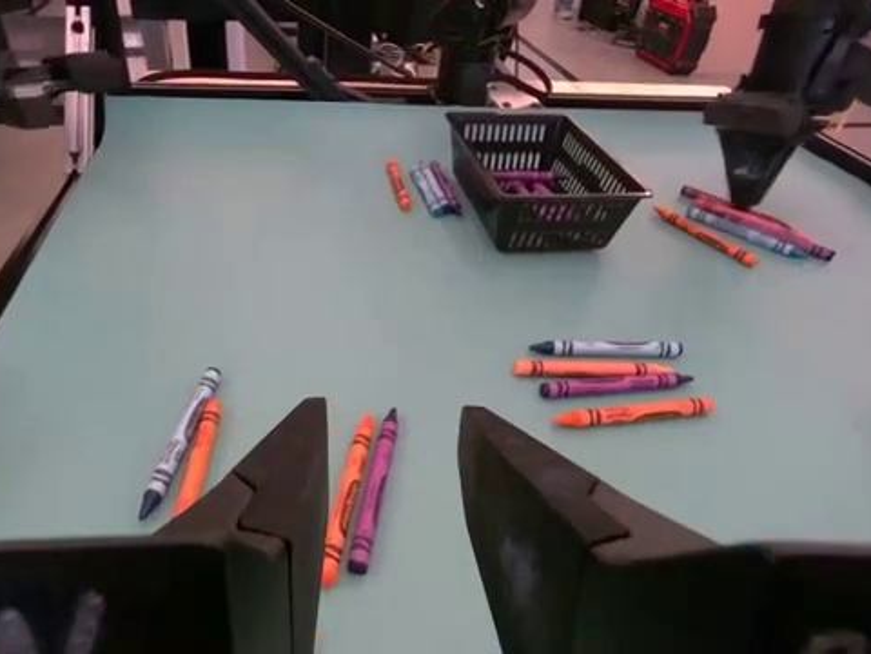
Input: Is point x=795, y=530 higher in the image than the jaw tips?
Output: No.
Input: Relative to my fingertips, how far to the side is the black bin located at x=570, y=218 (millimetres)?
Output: Right 143 millimetres.
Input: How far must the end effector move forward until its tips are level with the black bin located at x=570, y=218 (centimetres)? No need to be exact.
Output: About 31 centimetres.
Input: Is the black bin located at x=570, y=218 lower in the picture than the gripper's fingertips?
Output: No.
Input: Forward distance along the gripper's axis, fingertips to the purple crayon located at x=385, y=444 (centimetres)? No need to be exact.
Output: About 15 centimetres.
